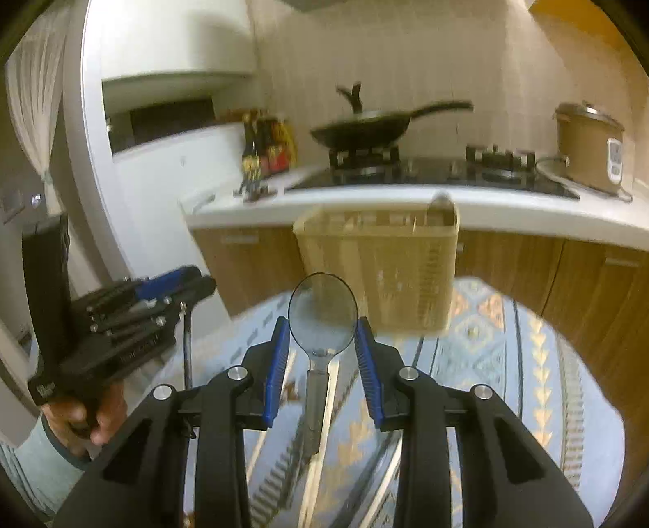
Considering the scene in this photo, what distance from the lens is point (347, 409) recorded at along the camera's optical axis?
22.9cm

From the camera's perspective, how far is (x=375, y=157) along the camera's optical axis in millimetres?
684

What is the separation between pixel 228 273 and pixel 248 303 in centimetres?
12.0

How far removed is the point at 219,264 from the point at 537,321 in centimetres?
80.9

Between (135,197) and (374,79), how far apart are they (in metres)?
0.918

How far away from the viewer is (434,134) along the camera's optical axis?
80.2 cm

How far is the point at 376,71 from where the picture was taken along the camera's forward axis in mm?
751

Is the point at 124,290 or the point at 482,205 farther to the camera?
the point at 482,205

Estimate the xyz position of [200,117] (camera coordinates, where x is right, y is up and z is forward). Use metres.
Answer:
(-0.629, 0.745, 1.017)

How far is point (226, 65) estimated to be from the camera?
2.379 ft

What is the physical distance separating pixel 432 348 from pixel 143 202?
29.67 inches

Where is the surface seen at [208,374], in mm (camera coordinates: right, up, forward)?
(-160, -153, 300)

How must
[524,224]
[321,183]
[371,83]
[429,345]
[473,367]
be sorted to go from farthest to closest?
[371,83], [321,183], [524,224], [429,345], [473,367]

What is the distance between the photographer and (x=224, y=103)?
3.402 ft

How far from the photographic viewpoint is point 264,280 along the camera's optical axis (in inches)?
27.79

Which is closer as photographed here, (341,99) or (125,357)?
(125,357)

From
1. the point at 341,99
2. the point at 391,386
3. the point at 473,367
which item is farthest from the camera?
the point at 341,99

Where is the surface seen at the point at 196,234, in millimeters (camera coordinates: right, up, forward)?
(-409, 93, 729)

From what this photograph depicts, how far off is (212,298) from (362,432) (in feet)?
2.519

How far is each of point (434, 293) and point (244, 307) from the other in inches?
28.03

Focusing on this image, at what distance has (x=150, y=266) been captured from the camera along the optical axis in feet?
1.984

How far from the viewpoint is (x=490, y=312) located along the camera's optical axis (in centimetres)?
28.5

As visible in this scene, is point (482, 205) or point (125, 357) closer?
point (125, 357)
